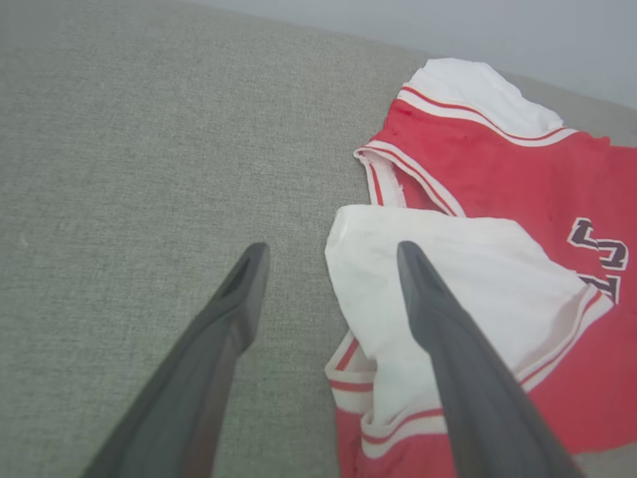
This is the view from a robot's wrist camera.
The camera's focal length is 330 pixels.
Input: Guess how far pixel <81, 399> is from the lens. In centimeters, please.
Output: about 14 cm
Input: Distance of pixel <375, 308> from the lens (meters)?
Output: about 0.17 m
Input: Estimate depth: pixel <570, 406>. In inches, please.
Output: about 6 in
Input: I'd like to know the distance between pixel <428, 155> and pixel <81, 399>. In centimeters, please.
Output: about 23 cm
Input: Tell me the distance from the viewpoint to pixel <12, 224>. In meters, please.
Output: about 0.17 m
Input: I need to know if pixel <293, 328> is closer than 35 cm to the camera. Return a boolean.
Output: true
